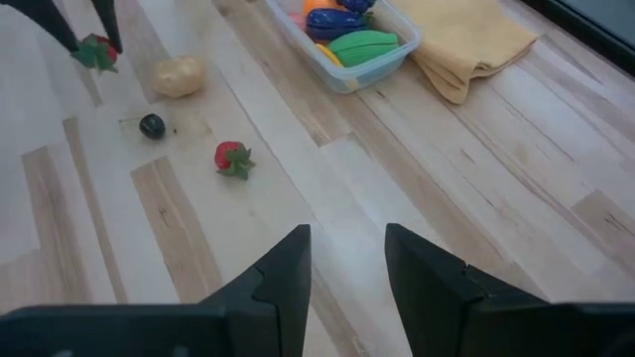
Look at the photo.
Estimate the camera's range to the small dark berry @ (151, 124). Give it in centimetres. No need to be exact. 33 cm
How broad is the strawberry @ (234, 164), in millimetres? 38 mm
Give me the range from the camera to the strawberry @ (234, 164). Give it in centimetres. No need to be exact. 30 cm
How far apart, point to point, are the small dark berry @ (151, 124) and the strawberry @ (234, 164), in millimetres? 102 mm
